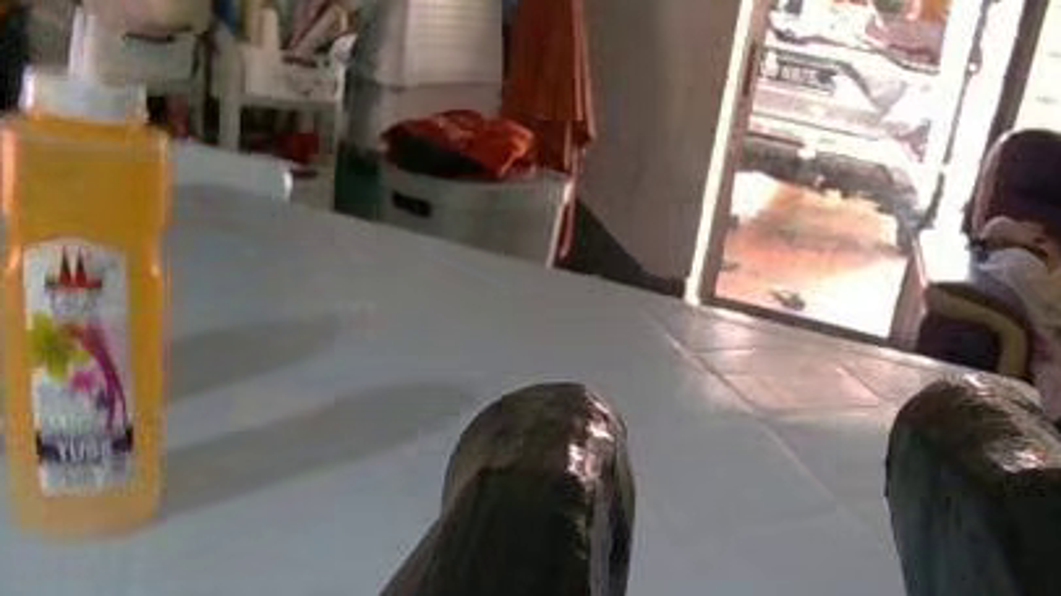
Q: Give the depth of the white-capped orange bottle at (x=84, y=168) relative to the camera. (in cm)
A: 34.9 cm
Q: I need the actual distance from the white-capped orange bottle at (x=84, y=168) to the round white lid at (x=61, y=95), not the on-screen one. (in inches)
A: 1.0 in
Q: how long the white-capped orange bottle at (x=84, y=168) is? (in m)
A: 0.162 m
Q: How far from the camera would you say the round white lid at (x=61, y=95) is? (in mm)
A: 347 mm
